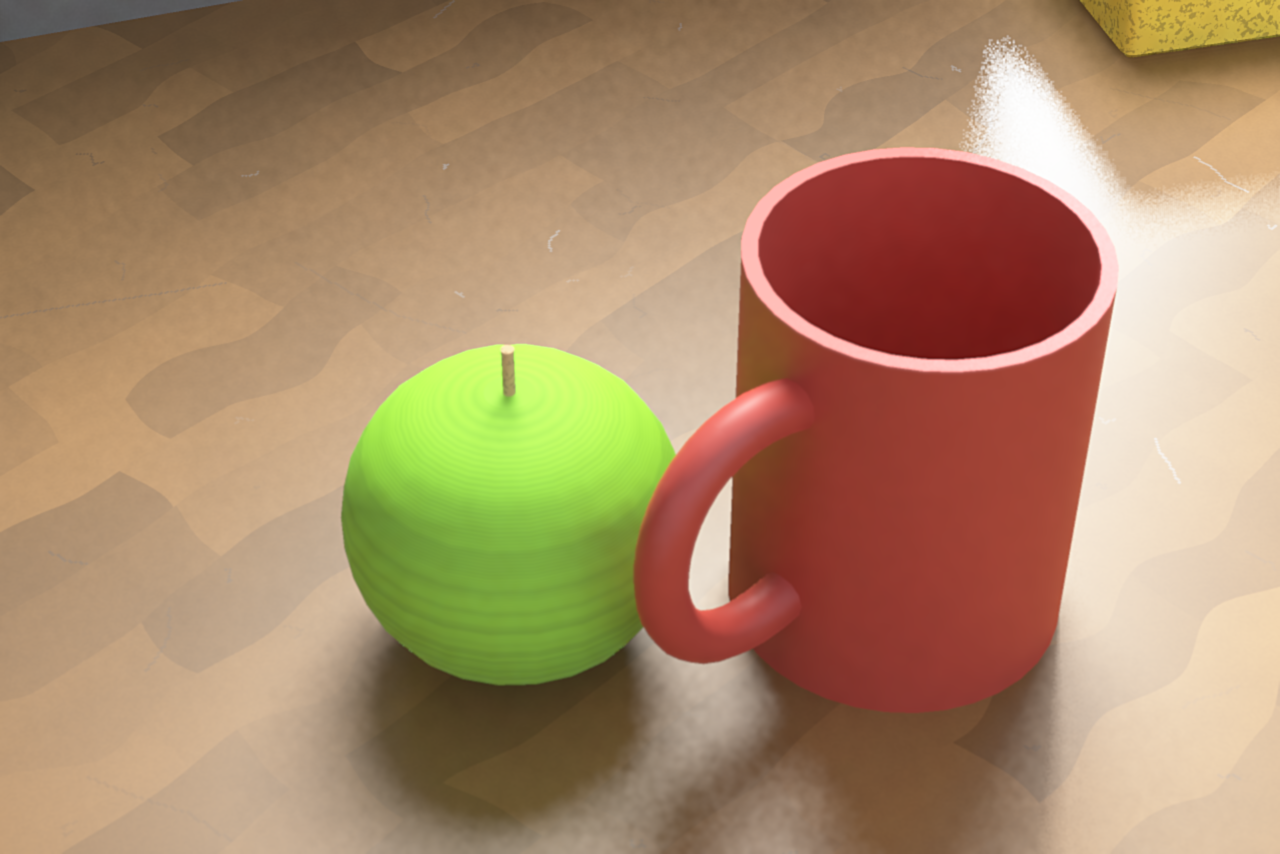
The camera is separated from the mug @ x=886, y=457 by 39.5cm.
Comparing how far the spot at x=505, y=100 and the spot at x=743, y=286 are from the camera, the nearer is the spot at x=743, y=286.
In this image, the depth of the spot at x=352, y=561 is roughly 42.3cm.
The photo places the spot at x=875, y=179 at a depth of 43.2cm.
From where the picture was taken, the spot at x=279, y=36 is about 62.5cm away.
